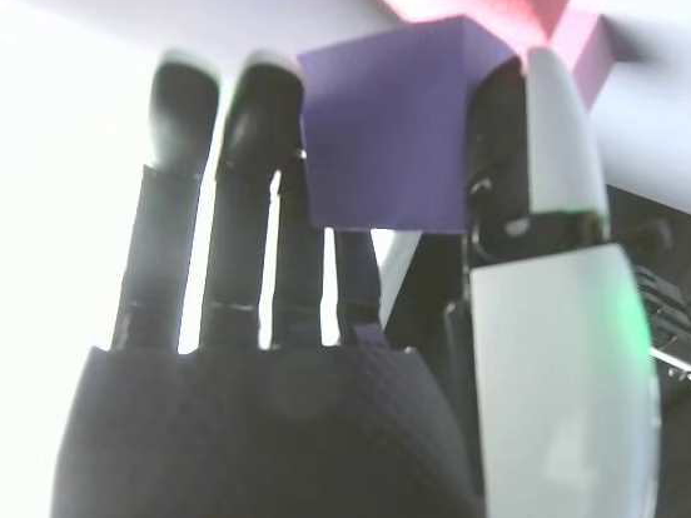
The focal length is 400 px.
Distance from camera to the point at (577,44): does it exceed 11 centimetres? yep
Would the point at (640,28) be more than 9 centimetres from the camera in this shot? yep
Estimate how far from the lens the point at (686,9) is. ~15.6 centimetres
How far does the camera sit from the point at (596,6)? ~18.6 centimetres
